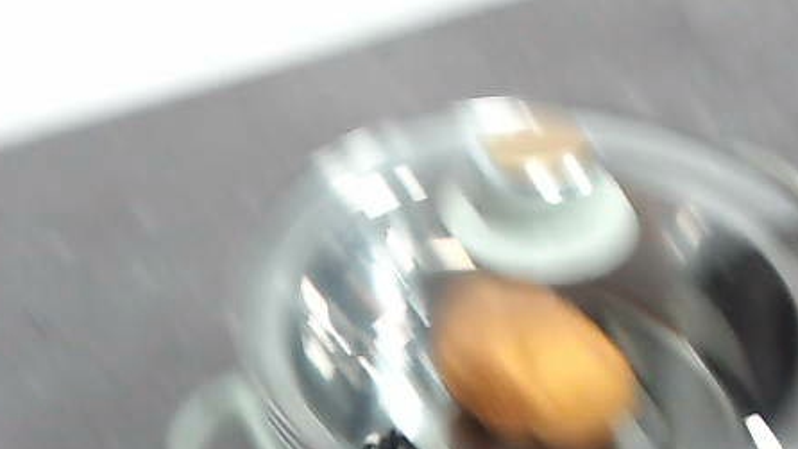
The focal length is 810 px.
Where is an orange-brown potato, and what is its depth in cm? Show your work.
Location: (525, 360)
Opposite edges: (446, 297), (611, 432)
Apparent size = √((611 - 446)² + (432 - 297)²) = 213 px
Actual size ≈ 9.6 cm
Depth = focal length × actual size / apparent size = 810 × 9.6 / 213 = 36.5 cm
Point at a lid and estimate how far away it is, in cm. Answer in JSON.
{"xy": [687, 245], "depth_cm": 38.6}
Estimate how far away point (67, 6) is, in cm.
70.7
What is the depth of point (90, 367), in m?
0.507
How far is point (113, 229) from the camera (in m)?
0.618
